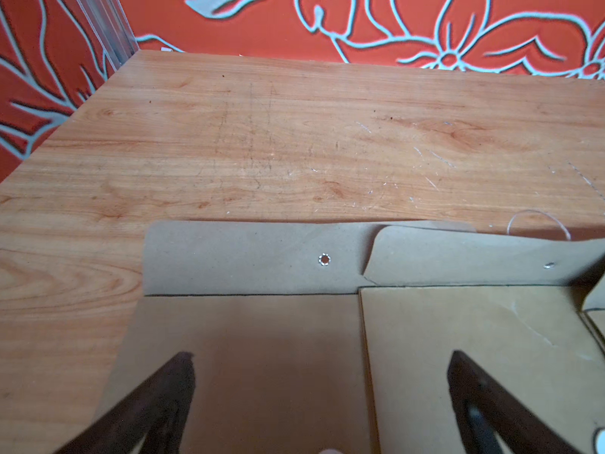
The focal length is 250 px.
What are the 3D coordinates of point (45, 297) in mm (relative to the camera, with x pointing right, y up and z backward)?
(-164, -42, -176)

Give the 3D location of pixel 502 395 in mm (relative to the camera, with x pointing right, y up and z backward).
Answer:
(57, -44, -69)

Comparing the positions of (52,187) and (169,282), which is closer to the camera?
(169,282)

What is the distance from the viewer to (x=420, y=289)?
0.17m

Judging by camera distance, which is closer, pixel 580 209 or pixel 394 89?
pixel 580 209

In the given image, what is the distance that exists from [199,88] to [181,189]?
167mm

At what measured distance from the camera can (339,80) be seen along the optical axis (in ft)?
1.13

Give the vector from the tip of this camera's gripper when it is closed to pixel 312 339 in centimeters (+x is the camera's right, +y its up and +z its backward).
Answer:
(0.0, -1.6, -5.9)

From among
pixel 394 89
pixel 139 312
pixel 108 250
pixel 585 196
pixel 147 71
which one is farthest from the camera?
pixel 147 71

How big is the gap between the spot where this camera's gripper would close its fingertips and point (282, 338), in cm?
6.5

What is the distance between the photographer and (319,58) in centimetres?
37.3

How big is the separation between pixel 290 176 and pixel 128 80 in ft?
0.89

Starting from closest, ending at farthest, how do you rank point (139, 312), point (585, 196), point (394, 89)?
point (139, 312) → point (585, 196) → point (394, 89)

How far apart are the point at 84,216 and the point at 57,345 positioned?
0.10 metres

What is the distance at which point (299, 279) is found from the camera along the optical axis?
0.566ft

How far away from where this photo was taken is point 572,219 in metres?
0.20

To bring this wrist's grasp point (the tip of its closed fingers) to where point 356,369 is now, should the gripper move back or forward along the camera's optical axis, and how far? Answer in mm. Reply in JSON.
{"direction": "forward", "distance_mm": 49}

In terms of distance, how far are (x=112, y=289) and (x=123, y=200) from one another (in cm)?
7.8

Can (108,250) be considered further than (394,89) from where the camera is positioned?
No

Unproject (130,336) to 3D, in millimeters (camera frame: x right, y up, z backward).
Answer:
(-101, -60, -159)

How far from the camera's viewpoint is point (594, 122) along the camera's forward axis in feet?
0.93

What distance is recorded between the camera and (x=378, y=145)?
262 mm

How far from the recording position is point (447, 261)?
0.528ft

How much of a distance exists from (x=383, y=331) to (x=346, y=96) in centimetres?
27.1

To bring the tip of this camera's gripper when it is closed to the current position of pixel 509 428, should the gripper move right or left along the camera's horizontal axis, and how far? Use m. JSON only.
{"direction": "right", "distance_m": 0.046}

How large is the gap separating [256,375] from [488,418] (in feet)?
0.36

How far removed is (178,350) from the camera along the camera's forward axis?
15.4 cm
